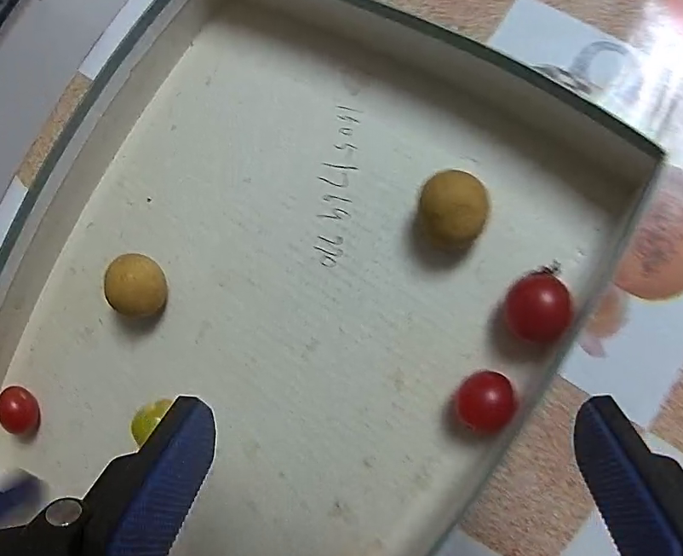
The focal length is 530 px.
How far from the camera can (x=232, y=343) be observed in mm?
195

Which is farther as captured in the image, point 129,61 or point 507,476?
point 129,61

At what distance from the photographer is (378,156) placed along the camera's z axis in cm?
19.1

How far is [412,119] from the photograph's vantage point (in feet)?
0.62

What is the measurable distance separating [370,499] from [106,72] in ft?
0.66

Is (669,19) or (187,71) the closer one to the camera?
(669,19)

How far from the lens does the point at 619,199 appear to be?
0.17 metres

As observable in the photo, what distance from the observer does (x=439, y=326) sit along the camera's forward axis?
17.7cm

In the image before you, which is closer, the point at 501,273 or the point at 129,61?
the point at 501,273

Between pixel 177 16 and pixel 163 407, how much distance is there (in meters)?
0.17

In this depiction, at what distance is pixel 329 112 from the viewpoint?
0.653 feet

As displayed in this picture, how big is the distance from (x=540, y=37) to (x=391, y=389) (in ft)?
0.49

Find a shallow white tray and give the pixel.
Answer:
(611, 229)

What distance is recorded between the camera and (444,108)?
7.37 inches

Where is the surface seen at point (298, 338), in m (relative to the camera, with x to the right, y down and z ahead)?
(-0.016, 0.022, 0.189)

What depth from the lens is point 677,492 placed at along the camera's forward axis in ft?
0.23

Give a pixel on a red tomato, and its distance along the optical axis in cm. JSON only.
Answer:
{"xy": [484, 402], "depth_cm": 15.6}

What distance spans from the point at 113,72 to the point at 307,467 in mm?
179

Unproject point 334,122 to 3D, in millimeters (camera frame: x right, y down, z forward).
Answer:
(-3, -60, 198)
